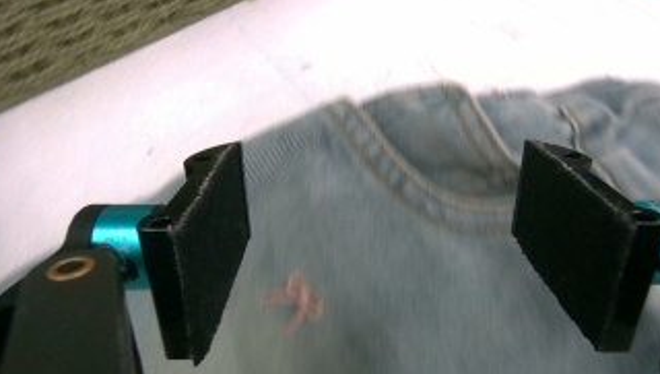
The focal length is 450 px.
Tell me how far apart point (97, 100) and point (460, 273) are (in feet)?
0.652

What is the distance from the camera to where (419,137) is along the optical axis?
19.7 centimetres

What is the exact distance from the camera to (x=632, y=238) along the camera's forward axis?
0.074 m

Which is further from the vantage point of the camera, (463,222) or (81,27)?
(81,27)

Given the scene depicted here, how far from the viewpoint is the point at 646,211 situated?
7.6 cm

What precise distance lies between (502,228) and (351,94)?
98 mm

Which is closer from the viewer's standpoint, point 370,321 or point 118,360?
point 118,360

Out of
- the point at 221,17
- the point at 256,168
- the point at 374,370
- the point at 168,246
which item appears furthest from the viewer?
the point at 221,17

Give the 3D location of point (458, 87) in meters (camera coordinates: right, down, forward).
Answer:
(0.061, -0.047, 0.212)

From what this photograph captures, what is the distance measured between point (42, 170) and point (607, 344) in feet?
0.756

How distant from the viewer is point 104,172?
208 mm

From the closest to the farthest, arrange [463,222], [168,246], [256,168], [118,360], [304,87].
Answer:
[118,360] → [168,246] → [463,222] → [256,168] → [304,87]

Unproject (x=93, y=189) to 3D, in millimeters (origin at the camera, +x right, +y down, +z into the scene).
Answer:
(-105, 1, 203)

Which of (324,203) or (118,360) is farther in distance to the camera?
(324,203)

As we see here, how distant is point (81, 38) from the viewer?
9.25 inches

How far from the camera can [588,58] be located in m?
0.221

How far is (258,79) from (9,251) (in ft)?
0.442

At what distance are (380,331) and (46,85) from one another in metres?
0.213

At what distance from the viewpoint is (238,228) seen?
4.48 inches

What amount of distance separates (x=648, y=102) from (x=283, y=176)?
16.6 cm

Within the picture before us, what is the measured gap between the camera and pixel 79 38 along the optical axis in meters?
0.234

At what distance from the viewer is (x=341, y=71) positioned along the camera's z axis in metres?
0.232

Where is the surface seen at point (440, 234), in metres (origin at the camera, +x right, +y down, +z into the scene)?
(0.043, 0.018, 0.171)
